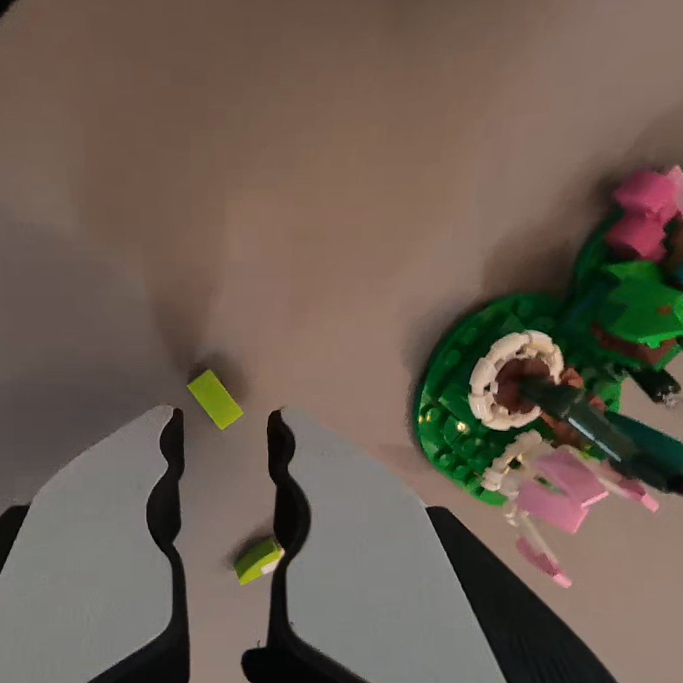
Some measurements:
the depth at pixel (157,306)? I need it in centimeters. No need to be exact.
around 14 cm
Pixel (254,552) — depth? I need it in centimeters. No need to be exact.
around 17 cm
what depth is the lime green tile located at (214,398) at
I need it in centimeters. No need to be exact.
around 15 cm
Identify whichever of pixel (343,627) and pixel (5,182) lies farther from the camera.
pixel (5,182)
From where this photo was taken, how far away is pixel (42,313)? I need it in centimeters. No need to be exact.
around 13 cm
